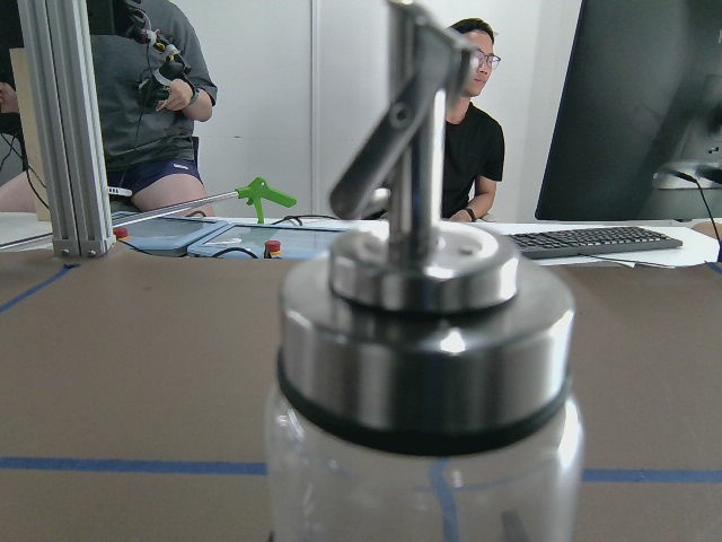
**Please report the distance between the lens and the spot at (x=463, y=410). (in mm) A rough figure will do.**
181 mm.

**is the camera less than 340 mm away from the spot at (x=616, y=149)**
No.

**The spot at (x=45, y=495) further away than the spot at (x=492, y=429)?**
Yes.

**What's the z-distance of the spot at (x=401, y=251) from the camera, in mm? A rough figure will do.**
197 mm.

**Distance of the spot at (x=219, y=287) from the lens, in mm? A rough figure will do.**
583 mm.

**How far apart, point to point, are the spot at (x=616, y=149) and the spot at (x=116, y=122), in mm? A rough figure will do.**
1362 mm.

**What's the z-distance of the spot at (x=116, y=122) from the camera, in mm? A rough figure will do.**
1530 mm.

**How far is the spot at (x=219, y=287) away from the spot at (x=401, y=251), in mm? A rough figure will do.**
425 mm.

